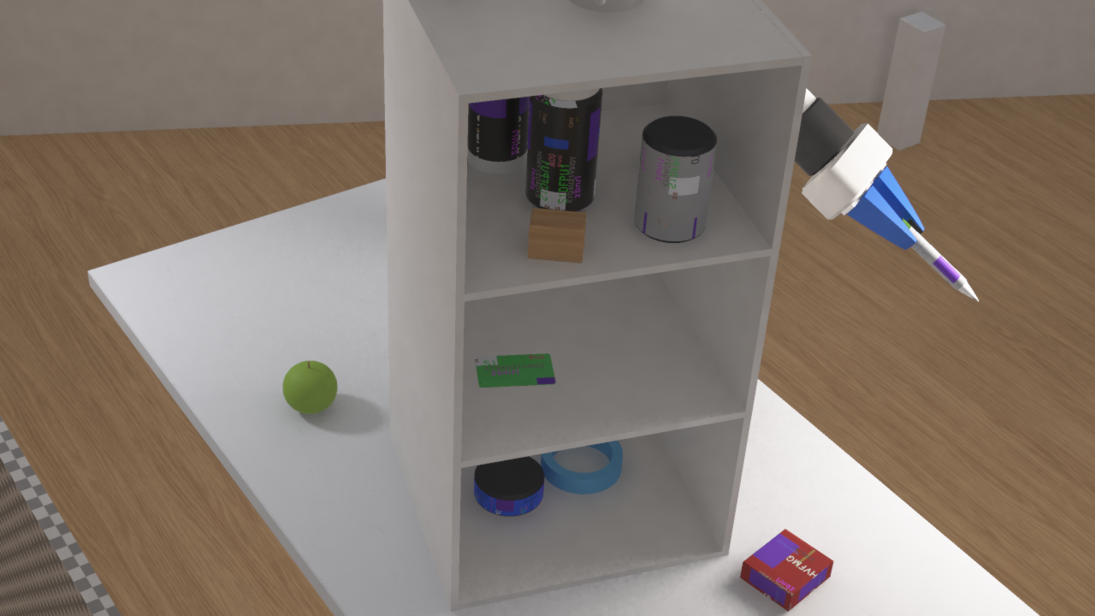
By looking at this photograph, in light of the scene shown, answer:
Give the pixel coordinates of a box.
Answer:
(786,569)

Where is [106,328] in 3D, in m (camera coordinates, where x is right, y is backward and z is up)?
(-1.021, -3.631, -0.047)

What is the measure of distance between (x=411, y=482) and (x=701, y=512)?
0.35 meters

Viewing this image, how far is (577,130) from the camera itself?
1558mm

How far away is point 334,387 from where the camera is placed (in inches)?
79.02

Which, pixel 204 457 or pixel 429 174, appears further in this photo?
pixel 204 457

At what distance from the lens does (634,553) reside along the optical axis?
184.4 centimetres

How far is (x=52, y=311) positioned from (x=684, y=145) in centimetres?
250.4

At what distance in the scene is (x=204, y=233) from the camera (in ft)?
12.97

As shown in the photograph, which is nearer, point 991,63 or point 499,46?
point 499,46

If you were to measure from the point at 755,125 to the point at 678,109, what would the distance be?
0.21 metres

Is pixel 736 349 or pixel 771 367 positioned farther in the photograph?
pixel 771 367

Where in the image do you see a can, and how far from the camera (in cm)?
(509, 486), 187.4 cm

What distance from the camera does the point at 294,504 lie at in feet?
6.22

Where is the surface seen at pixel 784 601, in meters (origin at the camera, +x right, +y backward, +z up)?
(0.270, -1.791, -0.335)

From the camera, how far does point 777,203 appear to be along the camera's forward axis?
61.50 inches

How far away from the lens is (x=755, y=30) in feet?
4.91

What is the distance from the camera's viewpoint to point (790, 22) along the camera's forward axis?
445.0 centimetres

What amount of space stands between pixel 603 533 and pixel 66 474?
1736 millimetres
